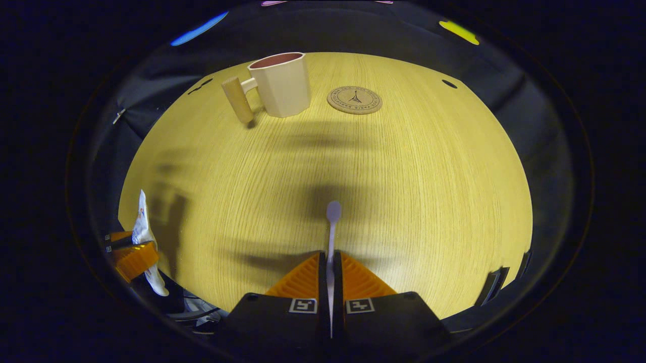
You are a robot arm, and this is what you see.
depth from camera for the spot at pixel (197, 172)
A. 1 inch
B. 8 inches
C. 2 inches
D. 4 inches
B
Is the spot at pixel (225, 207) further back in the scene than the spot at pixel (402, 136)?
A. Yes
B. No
B
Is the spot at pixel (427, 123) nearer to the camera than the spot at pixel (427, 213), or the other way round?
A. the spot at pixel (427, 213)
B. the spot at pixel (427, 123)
A
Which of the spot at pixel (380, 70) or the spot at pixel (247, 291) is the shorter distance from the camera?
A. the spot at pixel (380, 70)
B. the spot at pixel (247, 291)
B
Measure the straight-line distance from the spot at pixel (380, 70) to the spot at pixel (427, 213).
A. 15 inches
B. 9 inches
A
